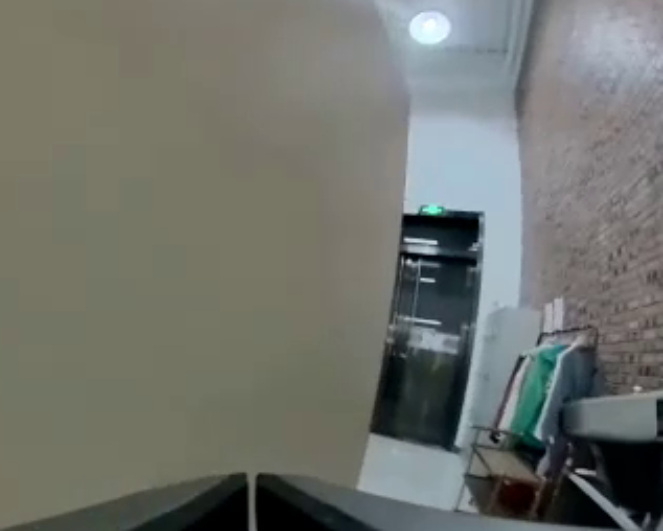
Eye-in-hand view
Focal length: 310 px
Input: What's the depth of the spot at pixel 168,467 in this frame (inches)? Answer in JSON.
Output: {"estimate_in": 6.6}
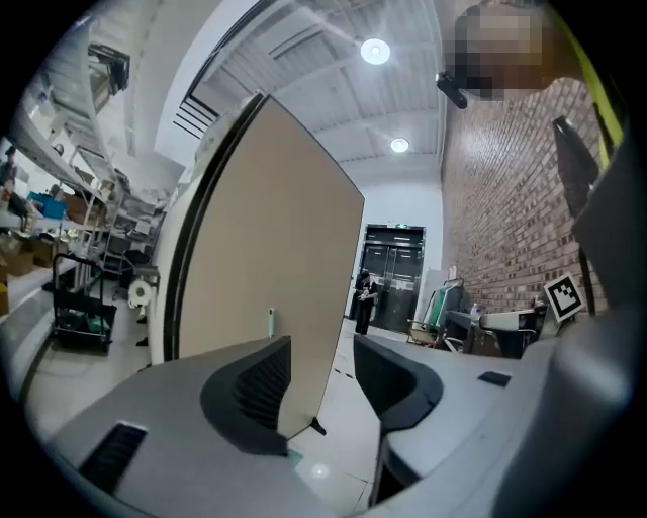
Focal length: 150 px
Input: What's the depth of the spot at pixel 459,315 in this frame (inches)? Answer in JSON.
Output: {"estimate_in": 47.4}
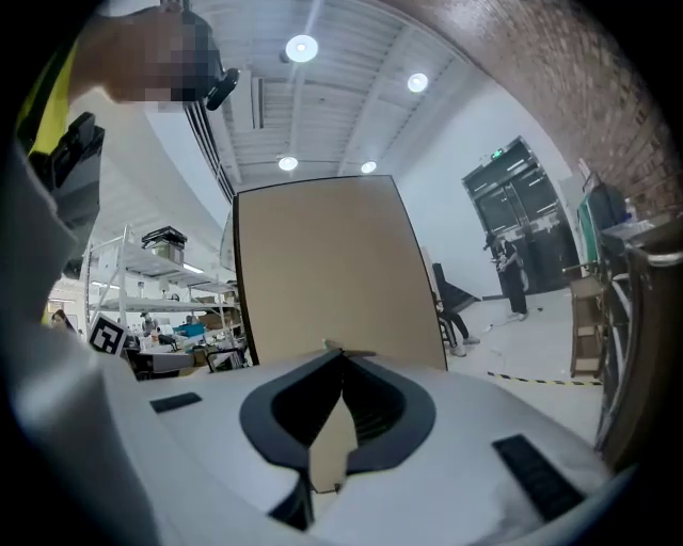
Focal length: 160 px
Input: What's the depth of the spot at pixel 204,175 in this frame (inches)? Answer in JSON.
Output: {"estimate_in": 105.1}
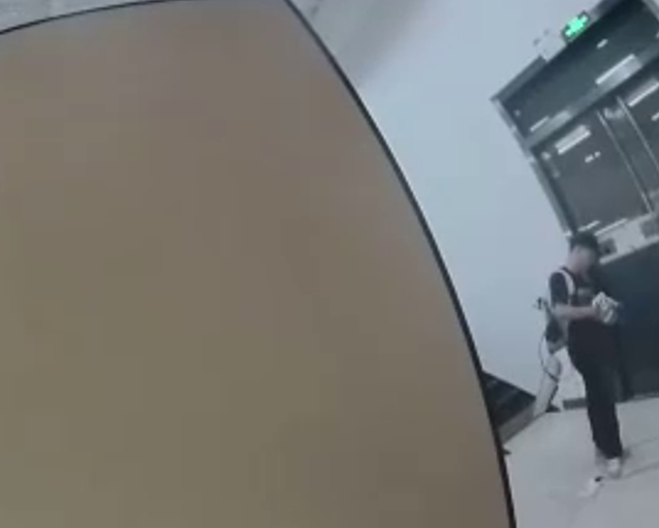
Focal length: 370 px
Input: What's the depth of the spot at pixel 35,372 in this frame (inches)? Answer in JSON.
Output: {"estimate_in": 10.1}
